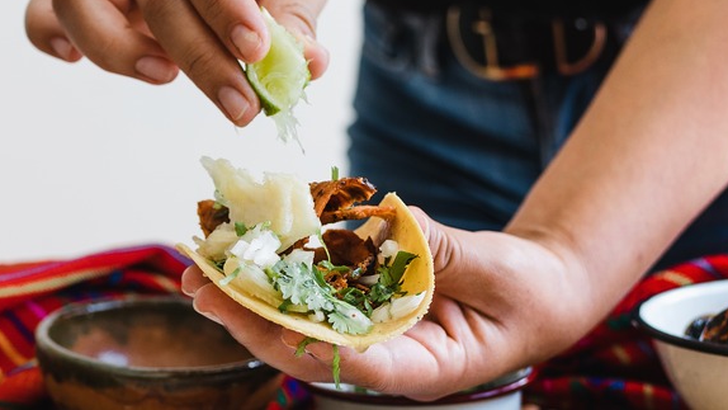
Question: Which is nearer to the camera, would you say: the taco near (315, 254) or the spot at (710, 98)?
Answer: taco near (315, 254)

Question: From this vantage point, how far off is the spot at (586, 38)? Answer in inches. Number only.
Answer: 41.1

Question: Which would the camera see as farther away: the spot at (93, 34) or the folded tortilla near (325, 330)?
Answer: spot at (93, 34)

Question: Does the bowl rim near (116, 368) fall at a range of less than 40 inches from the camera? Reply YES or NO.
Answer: YES.

